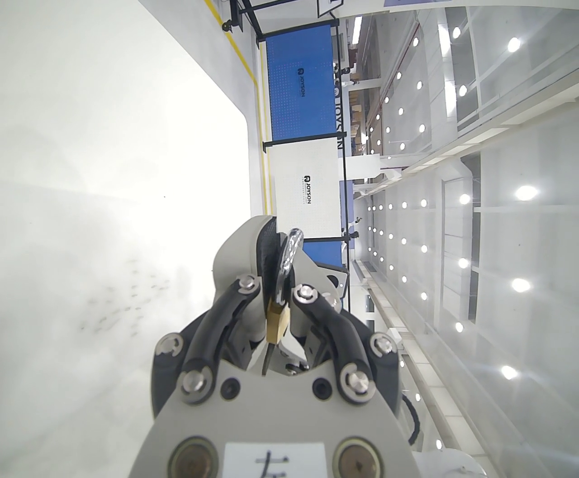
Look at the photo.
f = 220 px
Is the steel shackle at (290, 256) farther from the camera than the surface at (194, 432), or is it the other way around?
the steel shackle at (290, 256)

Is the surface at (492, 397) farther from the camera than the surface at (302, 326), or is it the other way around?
the surface at (492, 397)

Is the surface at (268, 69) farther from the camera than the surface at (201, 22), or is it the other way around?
the surface at (268, 69)

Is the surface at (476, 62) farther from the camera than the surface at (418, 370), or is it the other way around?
the surface at (418, 370)

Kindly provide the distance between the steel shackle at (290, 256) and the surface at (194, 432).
approx. 0.08 m

